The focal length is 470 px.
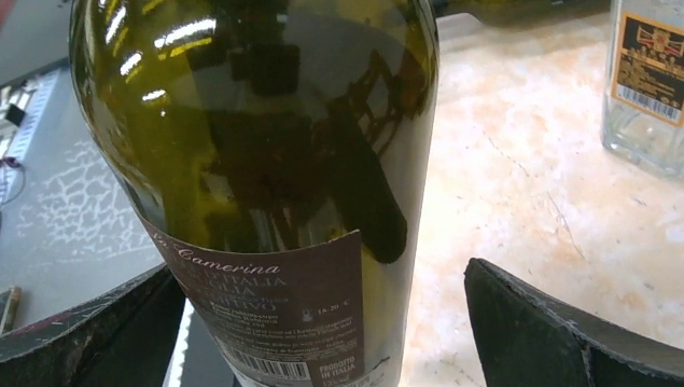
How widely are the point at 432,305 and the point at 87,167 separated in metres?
0.478

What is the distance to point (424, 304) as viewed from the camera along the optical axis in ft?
1.139

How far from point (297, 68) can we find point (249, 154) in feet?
0.049

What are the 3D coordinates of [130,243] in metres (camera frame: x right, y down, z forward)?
(-0.226, 0.053, 0.494)

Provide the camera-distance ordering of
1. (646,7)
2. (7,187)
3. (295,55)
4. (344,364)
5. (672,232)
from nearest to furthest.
(295,55) → (344,364) → (646,7) → (672,232) → (7,187)

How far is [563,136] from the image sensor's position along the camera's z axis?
369 millimetres

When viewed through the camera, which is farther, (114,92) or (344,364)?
(344,364)

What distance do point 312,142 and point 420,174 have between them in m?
0.033

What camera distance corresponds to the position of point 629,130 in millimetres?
316

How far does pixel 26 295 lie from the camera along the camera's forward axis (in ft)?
1.694

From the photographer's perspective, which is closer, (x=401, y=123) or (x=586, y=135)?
(x=401, y=123)

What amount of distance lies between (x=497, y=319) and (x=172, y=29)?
10.1 cm

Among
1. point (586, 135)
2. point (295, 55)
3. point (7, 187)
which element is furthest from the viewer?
point (7, 187)

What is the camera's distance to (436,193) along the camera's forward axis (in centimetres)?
38.8

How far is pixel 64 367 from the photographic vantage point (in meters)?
0.080

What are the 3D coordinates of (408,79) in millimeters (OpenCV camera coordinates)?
(11, -19, 80)

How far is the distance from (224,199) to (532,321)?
0.070m

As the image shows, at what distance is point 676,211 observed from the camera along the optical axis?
311mm

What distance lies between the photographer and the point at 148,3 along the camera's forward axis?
6.9 centimetres

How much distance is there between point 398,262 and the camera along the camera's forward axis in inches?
4.10

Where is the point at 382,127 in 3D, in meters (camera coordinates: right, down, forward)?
(0.007, -0.011, 0.079)

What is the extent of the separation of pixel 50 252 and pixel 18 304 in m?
0.064

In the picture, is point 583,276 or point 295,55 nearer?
point 295,55
